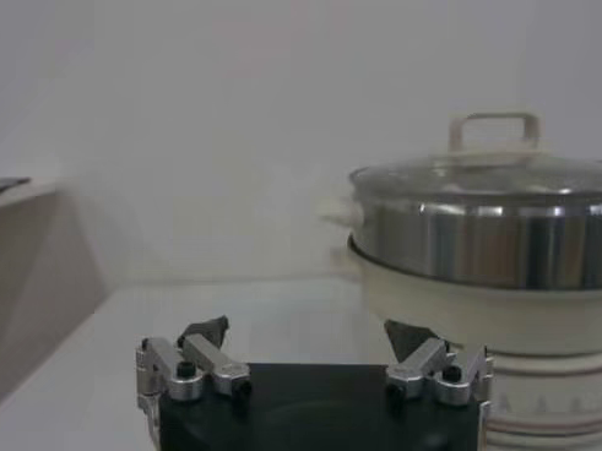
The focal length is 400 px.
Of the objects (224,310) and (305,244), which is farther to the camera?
(305,244)

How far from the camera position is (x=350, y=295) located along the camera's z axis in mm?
637

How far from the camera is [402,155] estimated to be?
2.305 ft

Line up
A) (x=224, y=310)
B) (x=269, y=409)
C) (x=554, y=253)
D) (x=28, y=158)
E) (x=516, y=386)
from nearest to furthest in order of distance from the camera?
(x=269, y=409) → (x=554, y=253) → (x=516, y=386) → (x=224, y=310) → (x=28, y=158)

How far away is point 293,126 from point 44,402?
1.693 feet

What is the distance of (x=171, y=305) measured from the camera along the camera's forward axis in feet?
2.106

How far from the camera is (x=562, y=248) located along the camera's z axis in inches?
11.32

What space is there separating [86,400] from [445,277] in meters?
0.397

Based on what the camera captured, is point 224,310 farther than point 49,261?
No

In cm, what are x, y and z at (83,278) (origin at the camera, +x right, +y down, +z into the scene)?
(-39.9, 9.8, 72.8)

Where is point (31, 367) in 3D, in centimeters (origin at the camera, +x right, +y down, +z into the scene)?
(-52.4, 27.4, 76.3)

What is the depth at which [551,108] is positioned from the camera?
681 millimetres

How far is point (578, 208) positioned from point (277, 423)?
0.262m

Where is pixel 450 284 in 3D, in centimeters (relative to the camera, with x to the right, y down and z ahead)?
(11.6, 4.6, 31.7)

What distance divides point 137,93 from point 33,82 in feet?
0.559

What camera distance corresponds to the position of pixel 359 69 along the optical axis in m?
0.667

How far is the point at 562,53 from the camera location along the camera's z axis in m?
0.659

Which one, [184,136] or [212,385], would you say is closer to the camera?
[212,385]

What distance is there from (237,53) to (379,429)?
0.642 meters

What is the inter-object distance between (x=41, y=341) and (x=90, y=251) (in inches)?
8.32

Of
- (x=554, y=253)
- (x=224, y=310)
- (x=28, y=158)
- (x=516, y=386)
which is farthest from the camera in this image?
(x=28, y=158)

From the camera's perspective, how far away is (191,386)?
0.469ft

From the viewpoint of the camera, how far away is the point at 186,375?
14.8 cm
